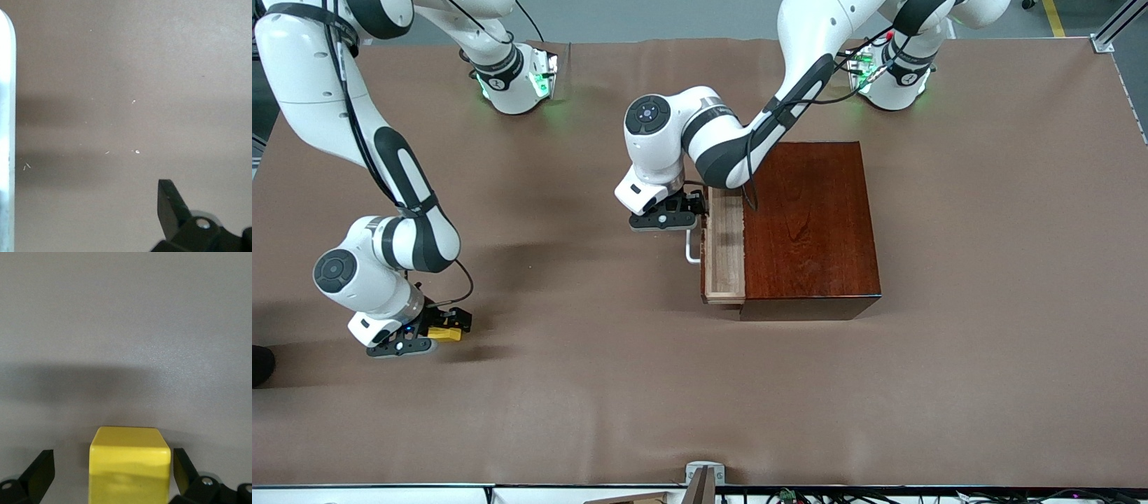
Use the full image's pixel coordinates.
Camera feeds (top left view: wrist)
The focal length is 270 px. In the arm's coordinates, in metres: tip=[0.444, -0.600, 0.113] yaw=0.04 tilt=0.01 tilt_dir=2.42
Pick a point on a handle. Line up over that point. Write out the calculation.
Handle: at (3, 127)
Where the gripper would land: (88, 144)
Gap right in the image ≈ -0.034 m
Gap up in the image ≈ 0.050 m
Image right, in the arm's axes = (cos(yaw), sin(yaw)) = (cos(0.04), sin(0.04)) = (0.999, 0.040)
Image up, in the arm's axes = (-sin(yaw), cos(yaw)) = (-0.040, 0.999)
Move = gap right × image right + gap up × image up = -0.034 × (0.999, 0.040) + 0.050 × (-0.040, 0.999) = (-0.036, 0.049) m
Target = tip + move = (0.444, -0.600) + (-0.036, 0.049) = (0.408, -0.551) m
Distance to move = √((-0.036)² + 0.049²) = 0.061 m
Already lined up (within 0.02 m)? 0.061 ≥ 0.02, so no
